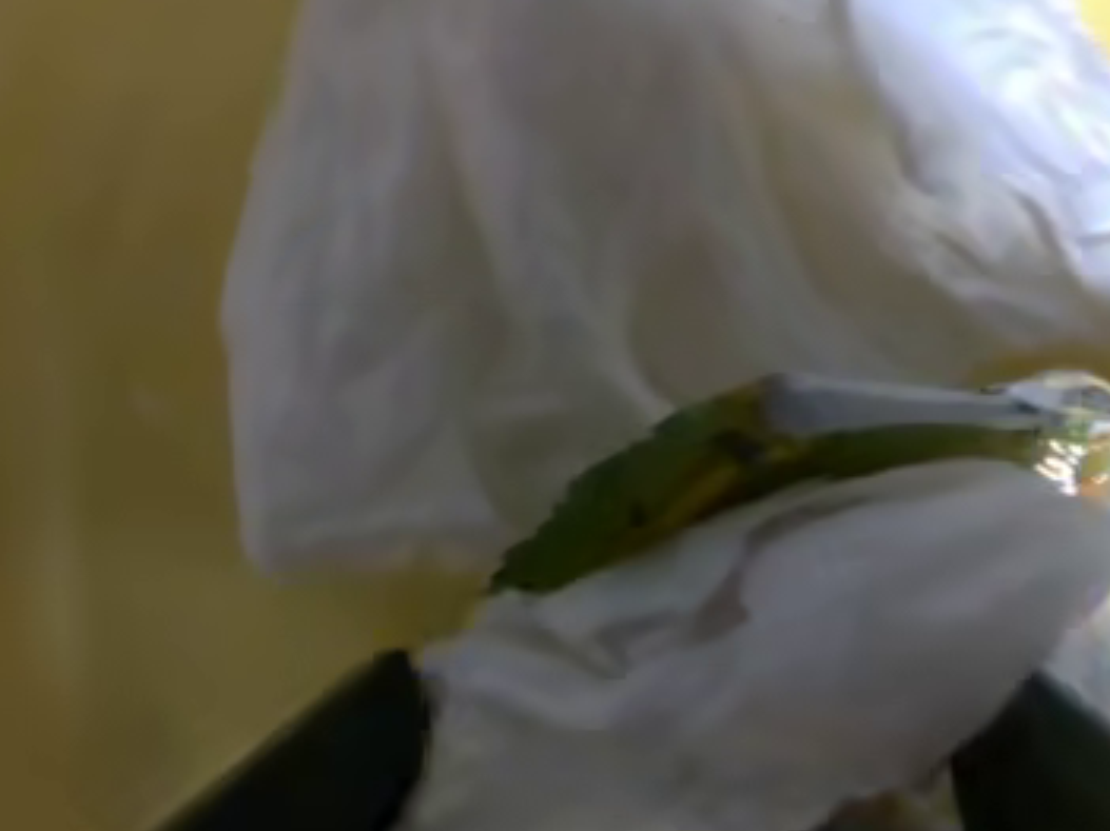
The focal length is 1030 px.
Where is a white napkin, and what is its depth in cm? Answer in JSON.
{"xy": [751, 680], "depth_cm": 7.8}
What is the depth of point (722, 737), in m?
0.08
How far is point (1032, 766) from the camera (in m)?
0.07
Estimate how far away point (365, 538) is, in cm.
9.8
